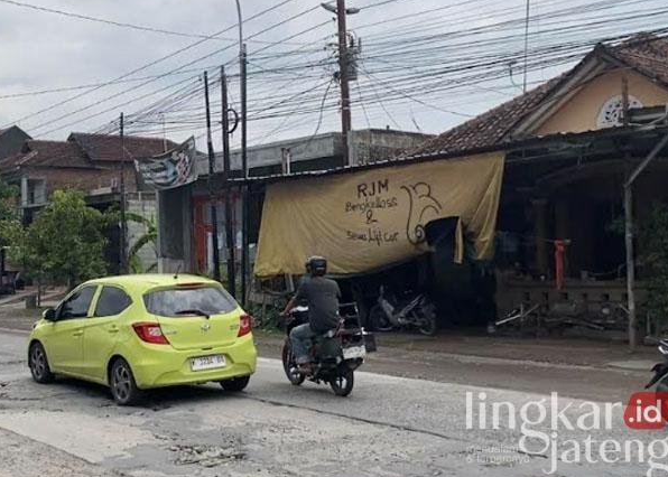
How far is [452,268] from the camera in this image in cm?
2056

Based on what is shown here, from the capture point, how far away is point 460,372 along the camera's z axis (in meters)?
13.7

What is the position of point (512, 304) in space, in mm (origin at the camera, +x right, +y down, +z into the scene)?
(3517, 1290, 18578)

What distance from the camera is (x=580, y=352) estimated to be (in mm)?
15438

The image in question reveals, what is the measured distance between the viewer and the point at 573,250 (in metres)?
20.1

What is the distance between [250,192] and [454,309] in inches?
217

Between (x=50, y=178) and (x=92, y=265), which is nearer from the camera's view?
(x=92, y=265)

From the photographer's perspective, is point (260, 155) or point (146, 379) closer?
point (146, 379)

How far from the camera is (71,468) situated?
26.3 feet

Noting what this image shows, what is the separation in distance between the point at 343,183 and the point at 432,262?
278 cm

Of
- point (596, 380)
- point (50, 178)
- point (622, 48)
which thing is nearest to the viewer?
point (596, 380)

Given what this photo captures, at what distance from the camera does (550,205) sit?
20109 mm

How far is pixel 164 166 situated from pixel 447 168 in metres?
13.0

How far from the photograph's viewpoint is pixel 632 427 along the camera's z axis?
29.5 feet

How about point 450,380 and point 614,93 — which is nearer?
point 450,380

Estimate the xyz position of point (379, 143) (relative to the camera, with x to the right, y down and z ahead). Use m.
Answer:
(1.33, -2.78, 27.62)

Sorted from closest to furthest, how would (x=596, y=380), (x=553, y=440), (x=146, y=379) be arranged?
1. (x=553, y=440)
2. (x=146, y=379)
3. (x=596, y=380)

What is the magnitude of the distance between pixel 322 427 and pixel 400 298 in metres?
10.9

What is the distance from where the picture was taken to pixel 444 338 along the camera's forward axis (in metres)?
18.4

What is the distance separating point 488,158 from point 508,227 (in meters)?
4.34

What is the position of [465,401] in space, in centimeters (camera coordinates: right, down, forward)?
(150, 186, 1075)

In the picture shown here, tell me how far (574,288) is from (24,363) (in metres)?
9.83

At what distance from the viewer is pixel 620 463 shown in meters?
7.53
